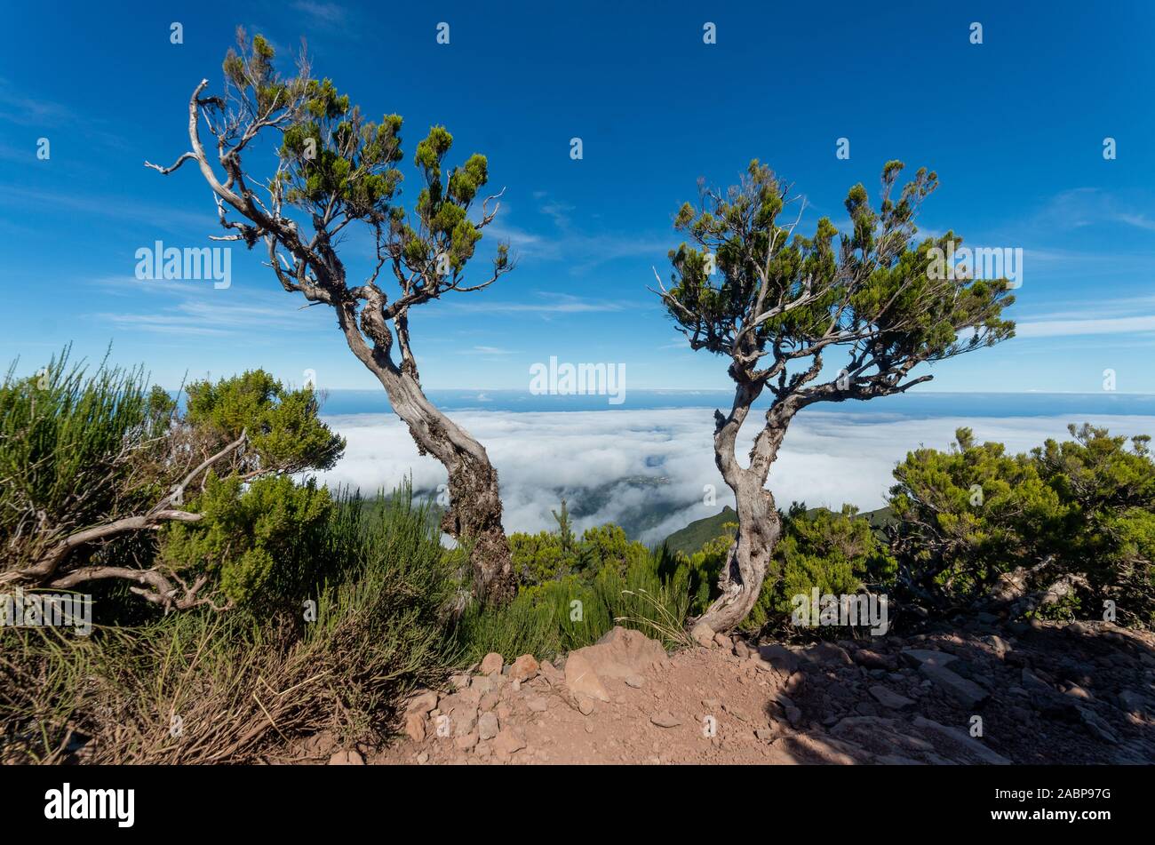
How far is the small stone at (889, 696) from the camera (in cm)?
348.6
